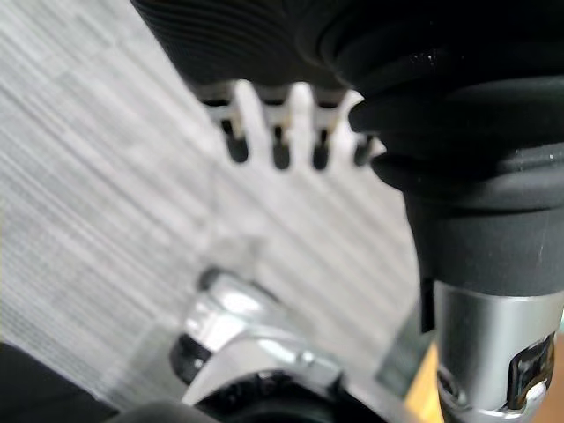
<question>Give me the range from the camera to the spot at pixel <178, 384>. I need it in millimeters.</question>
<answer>The picture puts the spot at pixel <178, 384> at a depth of 477 mm.</answer>
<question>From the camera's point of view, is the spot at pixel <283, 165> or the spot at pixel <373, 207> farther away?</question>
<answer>Out of the spot at pixel <373, 207> and the spot at pixel <283, 165>, the one further from the camera is the spot at pixel <373, 207>.</answer>
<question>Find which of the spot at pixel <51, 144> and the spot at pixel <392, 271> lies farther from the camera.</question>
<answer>Of the spot at pixel <51, 144> and the spot at pixel <392, 271>, the camera is farther from the spot at pixel <392, 271>.</answer>
